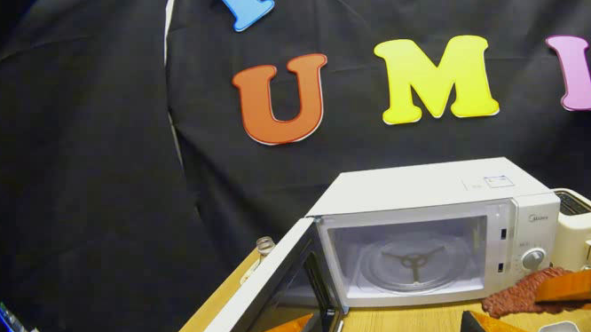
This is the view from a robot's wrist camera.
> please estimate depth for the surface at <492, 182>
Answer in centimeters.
38.3 centimeters
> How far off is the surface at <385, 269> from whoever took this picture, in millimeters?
526 millimeters
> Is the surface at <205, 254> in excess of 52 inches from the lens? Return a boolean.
false
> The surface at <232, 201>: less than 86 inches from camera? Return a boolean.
true
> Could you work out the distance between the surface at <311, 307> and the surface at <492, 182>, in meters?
0.381 meters
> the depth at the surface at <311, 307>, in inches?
15.5 inches
